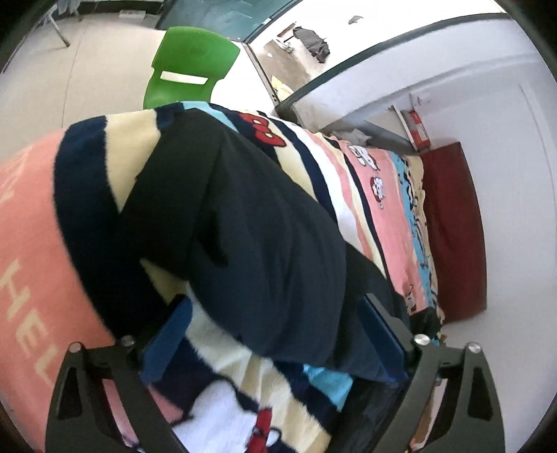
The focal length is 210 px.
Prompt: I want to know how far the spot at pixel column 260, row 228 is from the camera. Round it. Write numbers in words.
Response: thirteen centimetres

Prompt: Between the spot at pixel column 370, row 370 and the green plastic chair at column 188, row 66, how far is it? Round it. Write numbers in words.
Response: seventy-six centimetres

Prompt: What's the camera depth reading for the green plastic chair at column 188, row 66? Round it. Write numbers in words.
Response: forty-two centimetres

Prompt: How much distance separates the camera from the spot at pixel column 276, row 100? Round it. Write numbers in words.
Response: one hundred twenty-seven centimetres

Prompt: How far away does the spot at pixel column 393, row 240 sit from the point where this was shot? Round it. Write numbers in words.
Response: fifty-two centimetres

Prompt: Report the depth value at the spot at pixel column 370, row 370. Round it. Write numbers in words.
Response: twenty centimetres

